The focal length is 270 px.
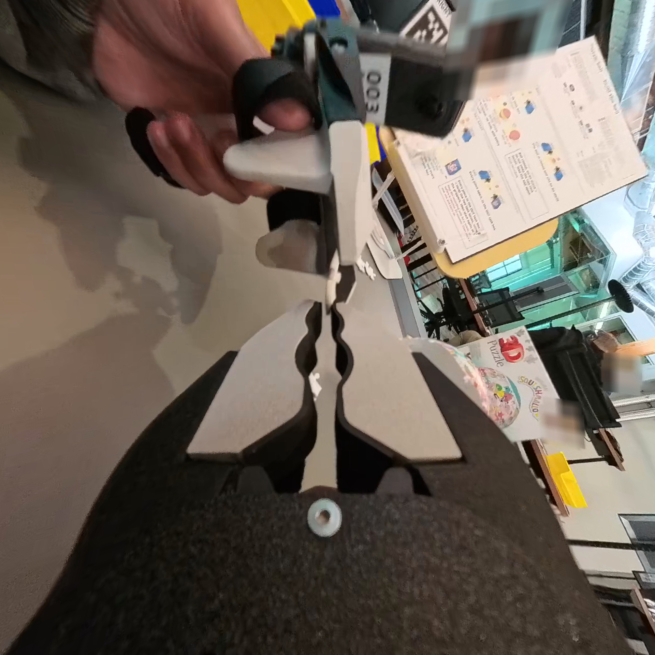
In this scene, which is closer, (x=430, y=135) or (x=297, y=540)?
(x=297, y=540)

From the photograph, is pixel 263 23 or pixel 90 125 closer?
pixel 90 125

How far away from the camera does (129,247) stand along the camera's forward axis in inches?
6.97

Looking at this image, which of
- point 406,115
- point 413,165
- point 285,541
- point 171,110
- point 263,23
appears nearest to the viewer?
point 285,541

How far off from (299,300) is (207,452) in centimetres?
25.0

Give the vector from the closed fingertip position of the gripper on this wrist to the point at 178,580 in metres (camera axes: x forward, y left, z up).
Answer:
(-0.101, 0.022, -0.049)

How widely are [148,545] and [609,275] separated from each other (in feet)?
21.79

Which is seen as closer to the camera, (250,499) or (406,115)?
(250,499)

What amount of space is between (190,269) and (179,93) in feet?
0.34

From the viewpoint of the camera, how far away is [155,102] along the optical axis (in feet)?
0.51

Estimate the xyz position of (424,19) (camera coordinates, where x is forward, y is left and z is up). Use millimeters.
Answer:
(1357, -477, 1522)

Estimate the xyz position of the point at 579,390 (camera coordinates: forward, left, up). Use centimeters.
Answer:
(132.0, -120.9, -30.1)

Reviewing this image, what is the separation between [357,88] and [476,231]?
0.48 meters

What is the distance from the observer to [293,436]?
0.07 metres

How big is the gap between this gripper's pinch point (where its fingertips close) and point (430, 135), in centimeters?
15.2

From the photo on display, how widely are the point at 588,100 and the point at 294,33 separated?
2.186ft

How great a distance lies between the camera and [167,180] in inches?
6.79

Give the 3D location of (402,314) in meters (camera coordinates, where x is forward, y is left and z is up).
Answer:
(0.593, -0.161, 0.028)

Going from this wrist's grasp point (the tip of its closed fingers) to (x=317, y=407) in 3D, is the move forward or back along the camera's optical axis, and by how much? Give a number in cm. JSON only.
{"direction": "forward", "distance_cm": 12.2}

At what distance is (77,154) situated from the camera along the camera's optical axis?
0.17 metres

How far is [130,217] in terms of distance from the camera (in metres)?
0.18

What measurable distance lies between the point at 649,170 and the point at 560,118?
488.4cm

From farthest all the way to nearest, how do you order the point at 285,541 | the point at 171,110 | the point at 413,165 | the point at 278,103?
the point at 413,165 → the point at 171,110 → the point at 278,103 → the point at 285,541

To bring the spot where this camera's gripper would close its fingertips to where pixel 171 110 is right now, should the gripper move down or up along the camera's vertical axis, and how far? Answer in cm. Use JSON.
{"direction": "up", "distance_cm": 11.5}

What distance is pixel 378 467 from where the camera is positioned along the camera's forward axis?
0.07m

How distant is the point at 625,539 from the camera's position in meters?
4.03

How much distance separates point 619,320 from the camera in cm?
484.9
